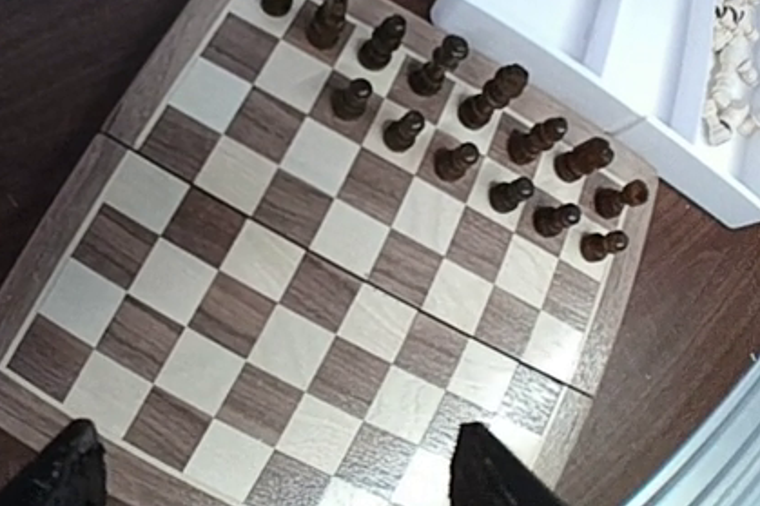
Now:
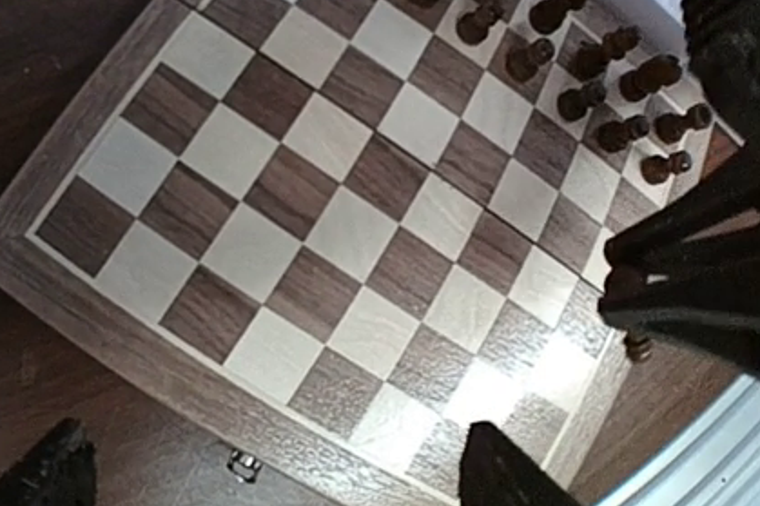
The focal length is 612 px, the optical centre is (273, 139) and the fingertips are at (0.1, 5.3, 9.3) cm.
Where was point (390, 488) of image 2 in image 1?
out of view
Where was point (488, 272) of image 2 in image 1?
[426, 369]
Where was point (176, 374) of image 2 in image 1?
[142, 482]
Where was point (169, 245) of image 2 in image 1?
[125, 371]
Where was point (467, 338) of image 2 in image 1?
[408, 430]
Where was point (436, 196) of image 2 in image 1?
[370, 305]
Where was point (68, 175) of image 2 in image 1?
[30, 312]
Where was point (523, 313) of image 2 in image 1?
[463, 402]
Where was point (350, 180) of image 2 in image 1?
[287, 298]
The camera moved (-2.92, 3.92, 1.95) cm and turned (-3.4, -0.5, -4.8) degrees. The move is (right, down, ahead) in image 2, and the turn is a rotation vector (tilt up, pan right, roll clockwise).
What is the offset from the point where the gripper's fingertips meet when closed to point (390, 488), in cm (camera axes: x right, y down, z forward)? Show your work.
In image 1: out of view, so can't triangulate
Depth by eye ≈ 22.7 cm
Right of the camera ≈ 5.0 cm
Down from the camera ≈ 14.7 cm
From the fingertips = (right, down, depth) - fingertips = (5.0, 14.7, 22.7) - (0.1, 5.3, 9.3) = (4.9, 9.4, 13.4) cm
Would closing now pinch that exact spot? no
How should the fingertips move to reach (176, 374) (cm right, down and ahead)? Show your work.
In image 1: (142, 482)
Lens distortion: too large to triangulate
Depth by eye ≈ 22.7 cm
Right of the camera ≈ -3.8 cm
Down from the camera ≈ 9.2 cm
From the fingertips = (right, down, depth) - fingertips = (-3.8, 9.2, 22.7) - (0.1, 5.3, 9.3) = (-3.9, 3.9, 13.4) cm
Would closing now pinch that exact spot? no
